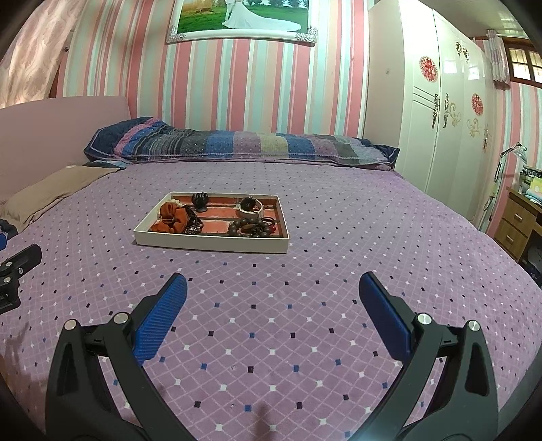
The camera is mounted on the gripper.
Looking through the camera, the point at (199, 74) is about 1478 mm away.
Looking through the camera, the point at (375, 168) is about 1305 mm away.
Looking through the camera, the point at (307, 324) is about 260 mm away.
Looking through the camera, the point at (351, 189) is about 851 mm away.
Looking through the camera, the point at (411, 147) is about 1248 mm away.
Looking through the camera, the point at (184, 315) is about 255 mm away.
